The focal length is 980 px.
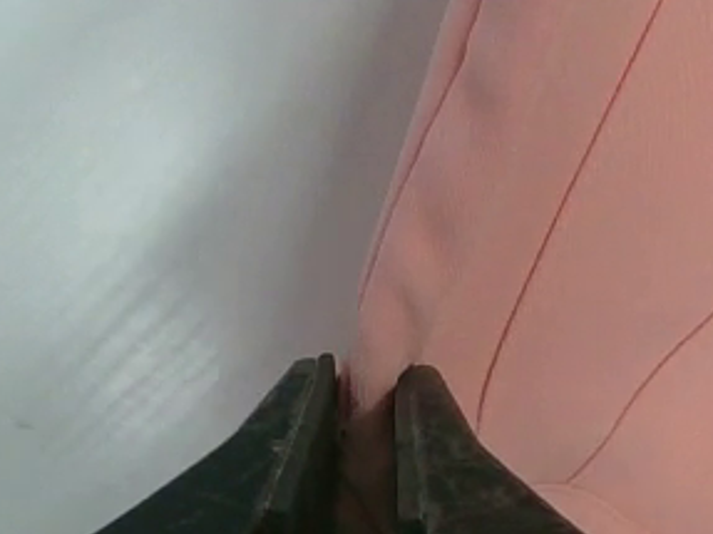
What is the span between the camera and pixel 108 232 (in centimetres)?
20.0

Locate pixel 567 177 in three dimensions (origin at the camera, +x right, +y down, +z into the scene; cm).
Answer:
(3.1, -1.3, 14.3)

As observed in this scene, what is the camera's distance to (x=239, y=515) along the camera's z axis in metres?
0.087

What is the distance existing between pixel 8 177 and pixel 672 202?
12.9 cm

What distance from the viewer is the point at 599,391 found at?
0.506 ft

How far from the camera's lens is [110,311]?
0.202 m

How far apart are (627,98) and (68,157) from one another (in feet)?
0.370

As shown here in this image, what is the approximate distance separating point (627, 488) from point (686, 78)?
0.220 ft

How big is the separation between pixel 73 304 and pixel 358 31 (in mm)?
80

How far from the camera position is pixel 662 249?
0.485ft

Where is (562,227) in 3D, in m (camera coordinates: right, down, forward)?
(0.031, -0.006, 0.145)

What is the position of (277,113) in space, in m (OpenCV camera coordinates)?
(-0.016, -0.031, 0.196)

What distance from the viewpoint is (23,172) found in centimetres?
19.8

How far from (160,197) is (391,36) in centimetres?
5.7

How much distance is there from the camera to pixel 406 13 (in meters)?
0.193

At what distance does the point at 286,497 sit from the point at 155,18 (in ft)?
0.419

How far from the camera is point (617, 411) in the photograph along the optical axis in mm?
155

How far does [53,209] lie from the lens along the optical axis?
19.9 centimetres
